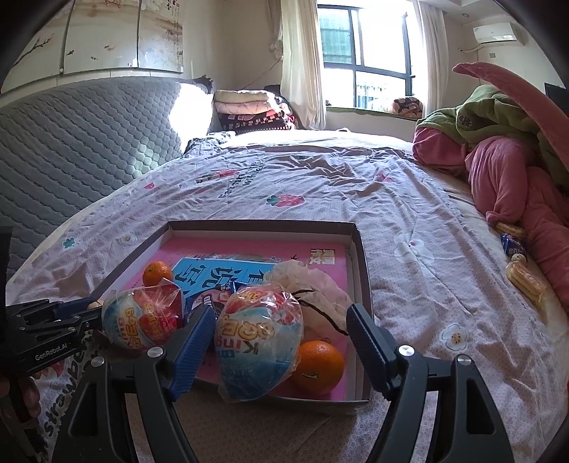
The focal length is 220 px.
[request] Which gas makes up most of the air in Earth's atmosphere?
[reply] Nitrogen
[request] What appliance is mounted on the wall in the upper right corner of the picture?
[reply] It is a white air conditioner.
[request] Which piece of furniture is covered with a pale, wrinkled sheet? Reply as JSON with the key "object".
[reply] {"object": "bed"}
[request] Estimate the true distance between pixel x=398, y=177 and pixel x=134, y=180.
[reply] It's about 92.1 cm.
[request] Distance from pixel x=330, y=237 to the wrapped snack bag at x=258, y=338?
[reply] Estimated: 21.0 cm.
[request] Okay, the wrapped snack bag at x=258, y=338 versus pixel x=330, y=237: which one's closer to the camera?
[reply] The wrapped snack bag at x=258, y=338 is closest.
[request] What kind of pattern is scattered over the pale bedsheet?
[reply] Small flowers
